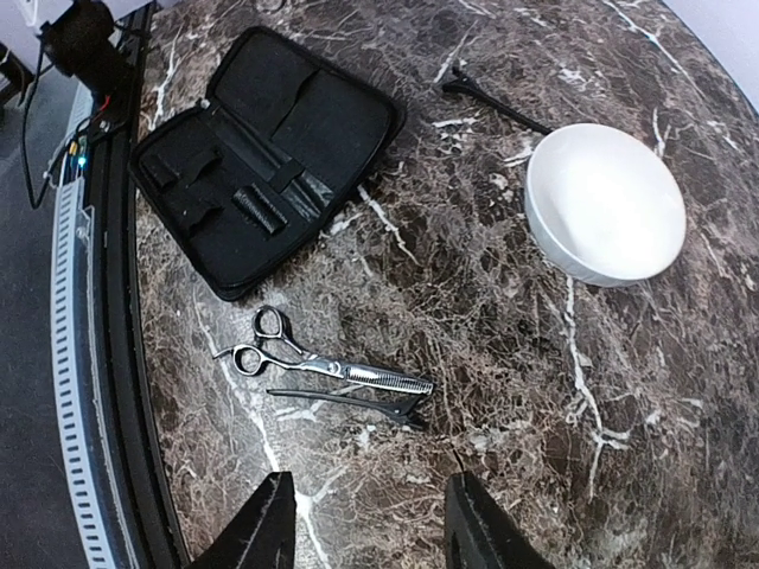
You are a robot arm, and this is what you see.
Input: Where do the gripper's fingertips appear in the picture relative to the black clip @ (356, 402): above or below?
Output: below
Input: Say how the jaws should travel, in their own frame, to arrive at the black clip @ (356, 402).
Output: 0.009 m left, 0.103 m down, 0.150 m forward
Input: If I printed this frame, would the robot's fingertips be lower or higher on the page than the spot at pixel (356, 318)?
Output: lower
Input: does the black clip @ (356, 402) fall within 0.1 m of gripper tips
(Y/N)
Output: N
